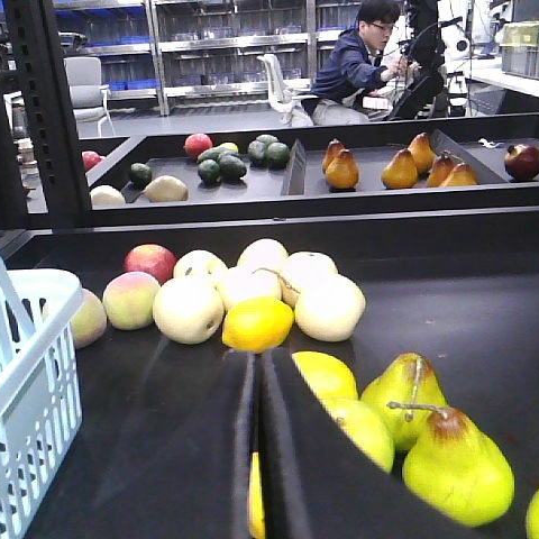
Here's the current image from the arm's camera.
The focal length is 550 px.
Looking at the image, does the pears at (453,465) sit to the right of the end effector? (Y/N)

Y

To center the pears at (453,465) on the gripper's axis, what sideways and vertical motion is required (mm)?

right by 140 mm / down by 205 mm

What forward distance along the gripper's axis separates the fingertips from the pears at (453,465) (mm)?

207 mm

